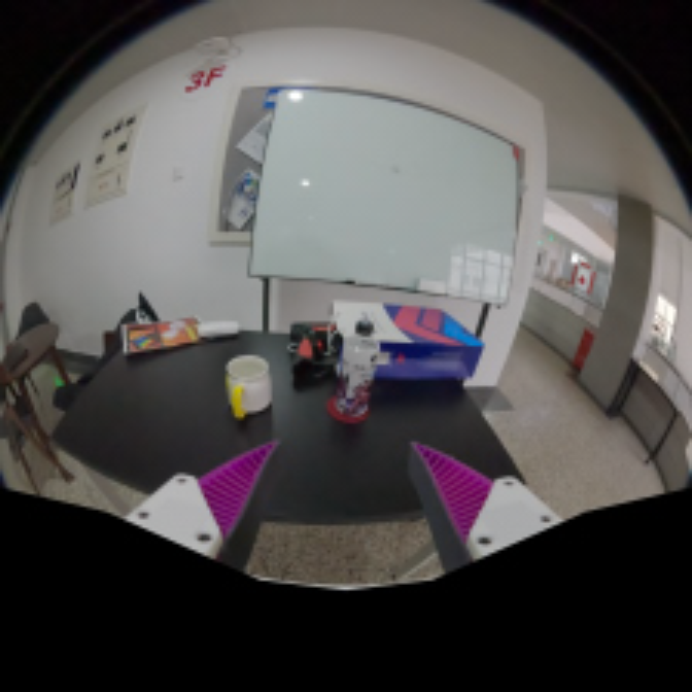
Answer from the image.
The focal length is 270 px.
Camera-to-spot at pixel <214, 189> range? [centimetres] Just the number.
117.6
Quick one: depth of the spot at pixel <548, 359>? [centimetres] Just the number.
308.7
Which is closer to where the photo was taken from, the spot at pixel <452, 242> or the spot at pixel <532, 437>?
spot at pixel <452, 242>
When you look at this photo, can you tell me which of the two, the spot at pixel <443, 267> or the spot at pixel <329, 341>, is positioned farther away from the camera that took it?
spot at pixel <443, 267>
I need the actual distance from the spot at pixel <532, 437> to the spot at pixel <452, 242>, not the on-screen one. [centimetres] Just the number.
163.3
